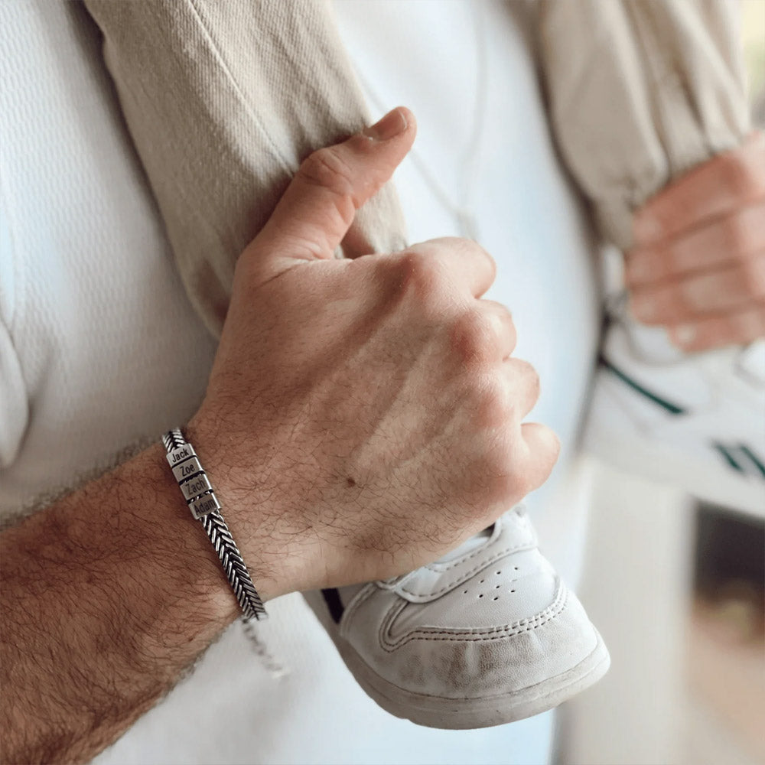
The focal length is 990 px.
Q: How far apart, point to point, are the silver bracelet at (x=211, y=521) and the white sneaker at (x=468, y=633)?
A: 8.5 cm
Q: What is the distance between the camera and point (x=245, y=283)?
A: Close to 29.3 cm.
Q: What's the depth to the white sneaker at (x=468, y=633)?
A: Roughly 29.7 cm from the viewpoint.
